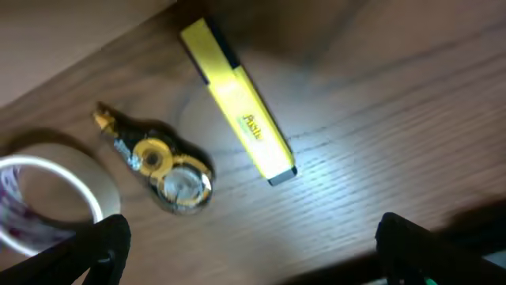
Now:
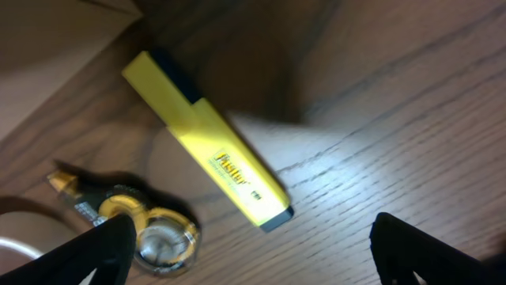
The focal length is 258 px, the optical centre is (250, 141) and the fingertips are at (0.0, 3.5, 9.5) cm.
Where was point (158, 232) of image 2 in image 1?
[182, 174]
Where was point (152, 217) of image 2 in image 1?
[178, 162]
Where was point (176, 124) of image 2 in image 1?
[216, 84]
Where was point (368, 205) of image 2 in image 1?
[354, 176]
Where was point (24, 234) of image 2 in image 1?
[62, 160]
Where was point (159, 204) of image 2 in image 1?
[184, 152]
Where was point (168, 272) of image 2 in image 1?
[184, 210]
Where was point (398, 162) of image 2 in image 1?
[385, 143]
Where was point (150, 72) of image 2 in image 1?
[203, 36]
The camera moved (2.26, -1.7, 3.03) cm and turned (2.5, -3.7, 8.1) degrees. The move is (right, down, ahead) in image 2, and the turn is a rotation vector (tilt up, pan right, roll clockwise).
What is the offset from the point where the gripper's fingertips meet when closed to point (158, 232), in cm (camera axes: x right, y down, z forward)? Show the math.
Match in image 1: (182, 174)
Lens distortion: small
Without the rotation = (182, 174) rotated by (-2.5, 3.7, -8.1) degrees = (205, 193)
Shift in x = 205 − 158 = 47 px
Pixels from centre = 205 − 250 = -45 px
Depth = (focal length × move right − pixels from centre × move ahead) ÷ shift = (258 × 2.26 − (-45) × 3.03) ÷ 47 = (583.08 − (-136.35)) ÷ 47 = 719.43 ÷ 47 = 15.3 cm
Right of the camera = (x − centre x) × depth ÷ focal length = (158 − 250) × 15.3 ÷ 258 = -5.5 cm
Down from the camera = (y − centre y) × depth ÷ focal length = (232 − 141) × 15.3 ÷ 258 = 5.4 cm
From the fingertips = (right, down, depth) − fingertips = (-5.5, 5.4, 15.3) − (0.0, 3.5, 9.5) = (-5.5, 1.9, 5.8) cm
Would closing now pinch that exact spot? no
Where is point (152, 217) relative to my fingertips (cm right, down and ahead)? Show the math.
Match in image 1: (178, 162)
Lens distortion: small
Without the rotation = (178, 162) rotated by (-2.5, 3.7, -8.1) degrees = (200, 182)
Shift in x = 200 − 152 = 48 px
Pixels from centre = 200 − 250 = -50 px
Depth = (focal length × move right − pixels from centre × move ahead) ÷ shift = (258 × 2.26 − (-50) × 3.03) ÷ 48 = (583.08 − (-151.5)) ÷ 48 = 734.58 ÷ 48 = 15.3 cm
Right of the camera = (x − centre x) × depth ÷ focal length = (152 − 250) × 15.3 ÷ 258 = -5.8 cm
Down from the camera = (y − centre y) × depth ÷ focal length = (217 − 141) × 15.3 ÷ 258 = 4.5 cm
From the fingertips = (right, down, depth) − fingertips = (-5.8, 4.5, 15.3) − (0.0, 3.5, 9.5) = (-5.8, 1.0, 5.8) cm
Would closing now pinch that exact spot? no
